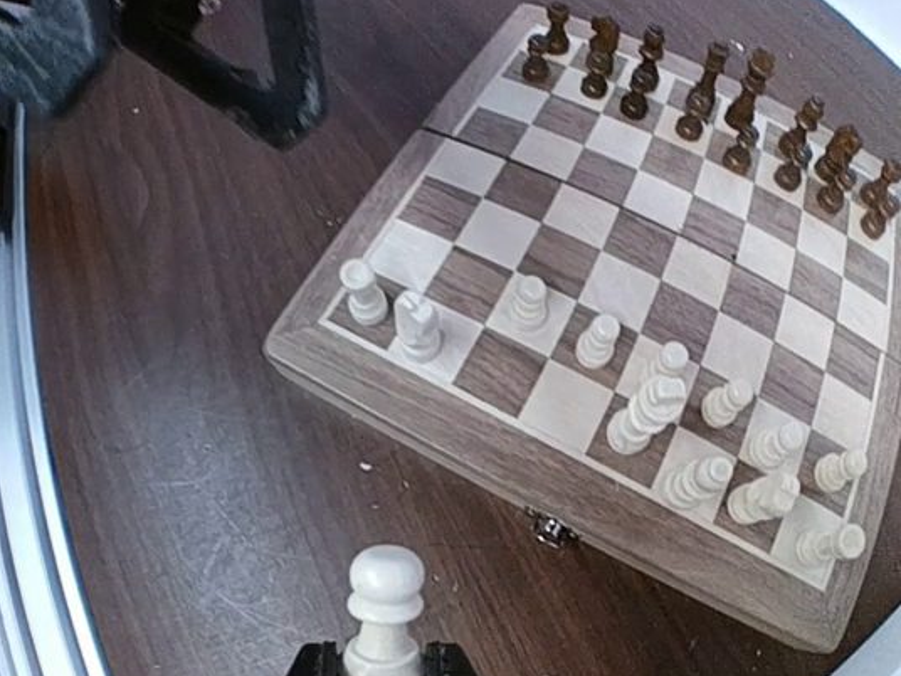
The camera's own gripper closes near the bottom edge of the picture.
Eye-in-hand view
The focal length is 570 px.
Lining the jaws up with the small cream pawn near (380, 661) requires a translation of 0 mm to the left and 13 mm up.
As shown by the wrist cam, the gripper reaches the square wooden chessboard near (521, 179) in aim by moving up.
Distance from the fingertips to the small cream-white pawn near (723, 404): 175 mm.
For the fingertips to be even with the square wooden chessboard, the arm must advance 214 mm.
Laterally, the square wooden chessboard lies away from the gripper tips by 71 mm to the right.
